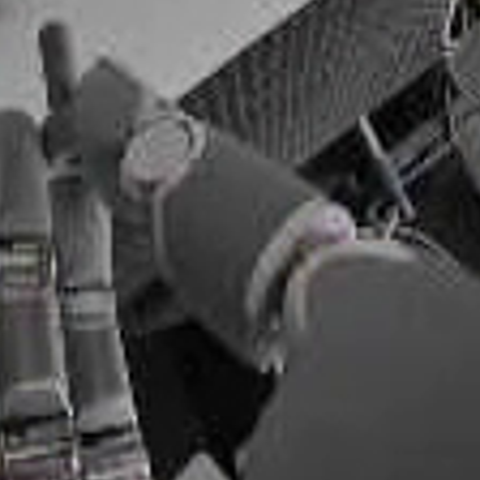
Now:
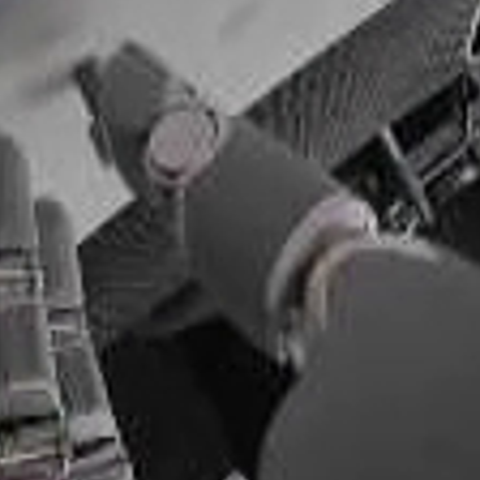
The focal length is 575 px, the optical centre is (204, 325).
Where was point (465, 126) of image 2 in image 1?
[446, 124]
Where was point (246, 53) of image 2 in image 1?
out of view
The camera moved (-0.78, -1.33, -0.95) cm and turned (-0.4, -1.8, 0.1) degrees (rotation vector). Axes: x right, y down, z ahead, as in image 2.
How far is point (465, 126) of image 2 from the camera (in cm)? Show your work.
Match in image 1: (446, 124)
Lens distortion: too large to triangulate
Depth by eye ≈ 109.0 cm
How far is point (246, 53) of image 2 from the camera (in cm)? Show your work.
Match in image 1: out of view, so can't triangulate
Depth by eye ≈ 19.8 cm
